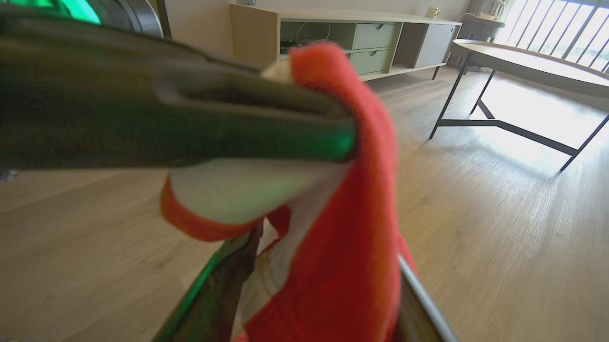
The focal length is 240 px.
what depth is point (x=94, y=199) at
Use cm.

79.6 cm from the camera.

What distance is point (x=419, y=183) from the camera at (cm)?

101.8 cm or so.

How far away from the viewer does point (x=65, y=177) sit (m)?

0.864 m or so.

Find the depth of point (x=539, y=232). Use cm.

Roughly 84.3 cm.

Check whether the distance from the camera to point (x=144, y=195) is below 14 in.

No.

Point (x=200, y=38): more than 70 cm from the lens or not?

Yes.

